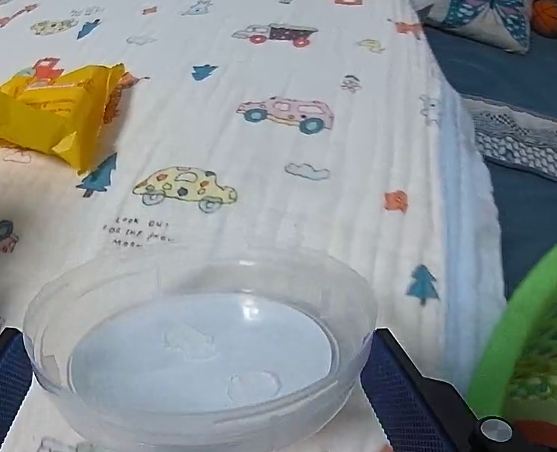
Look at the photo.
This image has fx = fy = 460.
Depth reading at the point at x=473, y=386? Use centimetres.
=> 14.8
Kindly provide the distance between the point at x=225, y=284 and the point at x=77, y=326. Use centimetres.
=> 4.9
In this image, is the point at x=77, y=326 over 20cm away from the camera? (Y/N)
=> N
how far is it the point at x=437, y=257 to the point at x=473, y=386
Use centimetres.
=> 5.8
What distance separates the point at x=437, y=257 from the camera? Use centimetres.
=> 18.5
